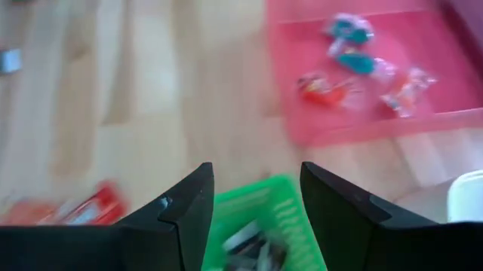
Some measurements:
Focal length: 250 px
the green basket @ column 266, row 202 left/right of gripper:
Right
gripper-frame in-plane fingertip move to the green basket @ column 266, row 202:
Right: 1.2 centimetres / down: 7.7 centimetres
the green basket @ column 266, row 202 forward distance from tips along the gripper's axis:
8.7 centimetres
